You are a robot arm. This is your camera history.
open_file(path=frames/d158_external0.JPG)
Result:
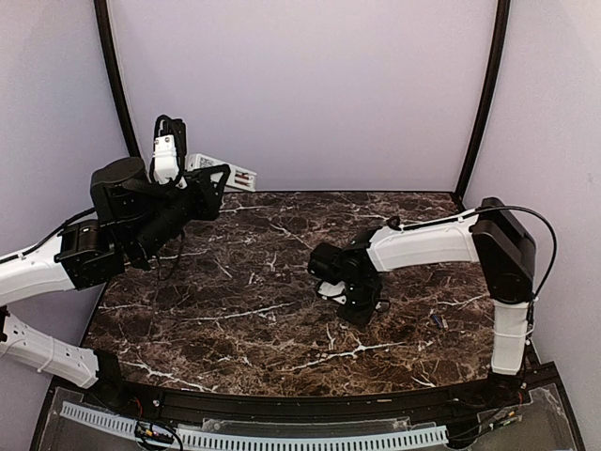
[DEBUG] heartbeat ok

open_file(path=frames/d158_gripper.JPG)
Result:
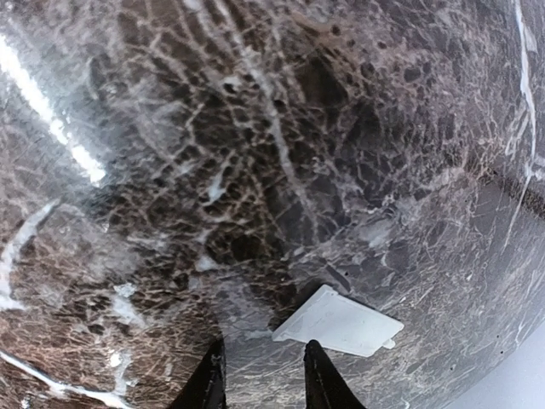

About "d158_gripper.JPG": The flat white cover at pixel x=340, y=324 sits 100 mm from the camera.
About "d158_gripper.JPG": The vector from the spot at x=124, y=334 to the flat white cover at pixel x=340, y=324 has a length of 76 mm.
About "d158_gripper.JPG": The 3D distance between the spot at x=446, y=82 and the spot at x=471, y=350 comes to 233 mm.
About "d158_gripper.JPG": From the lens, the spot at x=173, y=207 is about 66 mm away.
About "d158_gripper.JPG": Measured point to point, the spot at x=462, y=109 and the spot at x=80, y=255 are 116 mm apart.
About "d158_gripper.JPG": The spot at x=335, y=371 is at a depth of 71 mm.
